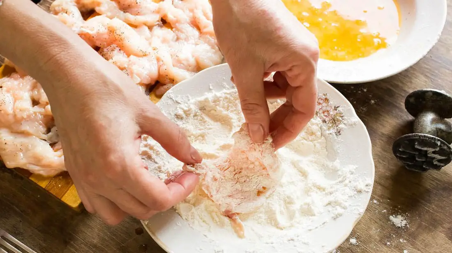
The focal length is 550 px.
**the raw chicken piece near (240, 177), width
Report lengths in millimetres. Format: JSON**
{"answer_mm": 60}

**depth of the raw chicken piece near (240, 177)
Report lengths in millimetres. Format: JSON**
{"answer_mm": 459}

